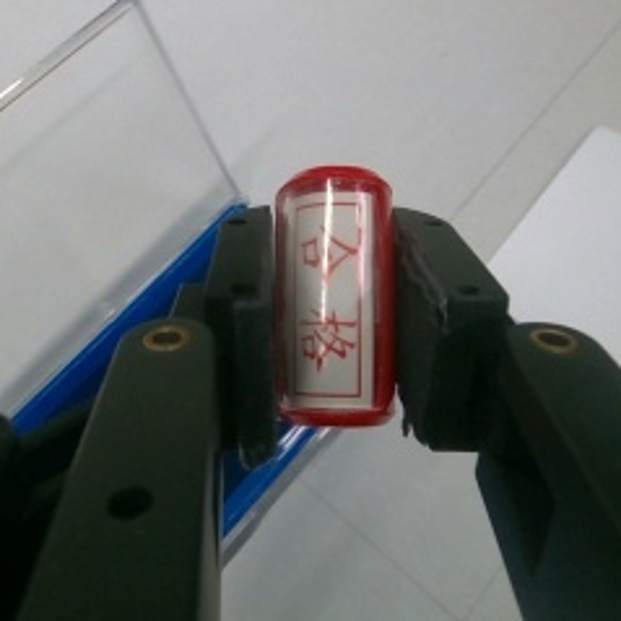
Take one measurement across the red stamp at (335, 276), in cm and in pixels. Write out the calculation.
Actual size ≈ 4.7 cm
Opposite edges: (335, 167), (335, 424)
Size in pixels = 424 − 167 = 257 px
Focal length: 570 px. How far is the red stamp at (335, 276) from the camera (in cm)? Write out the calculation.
Distance = focal length × actual size / size in pixels = 570 × 4.7 / 257 = 10.4 cm
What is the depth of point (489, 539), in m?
0.197
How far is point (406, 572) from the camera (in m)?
0.194
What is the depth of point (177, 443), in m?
0.061
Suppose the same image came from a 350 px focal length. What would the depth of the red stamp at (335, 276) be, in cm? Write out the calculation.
Distance = focal length × actual size / size in pixels = 350 × 4.7 / 257 = 6.4 cm
